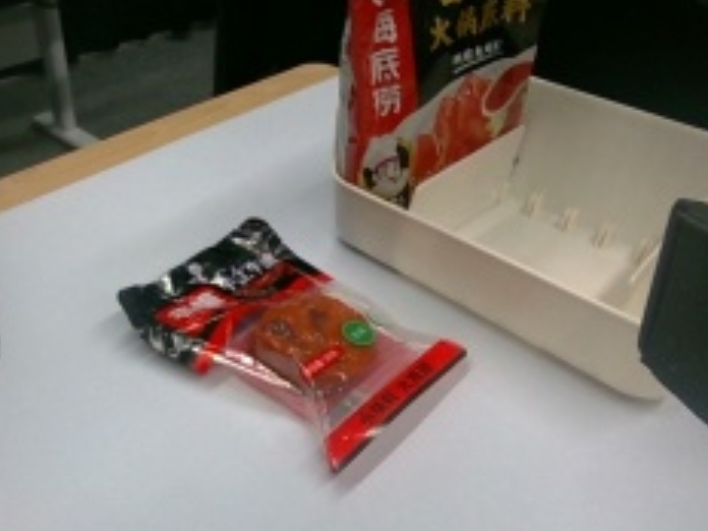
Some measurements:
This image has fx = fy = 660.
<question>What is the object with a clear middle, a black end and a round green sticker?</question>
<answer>A packaged food item</answer>
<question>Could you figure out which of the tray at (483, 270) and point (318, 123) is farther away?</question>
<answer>Point (318, 123).</answer>
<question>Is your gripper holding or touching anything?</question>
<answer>No, your gripper doesn't appear to be holding or touching anything.</answer>
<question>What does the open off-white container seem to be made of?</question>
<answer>It seems to be made of plastic.</answer>
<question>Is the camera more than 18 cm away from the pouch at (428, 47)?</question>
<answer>Yes.</answer>
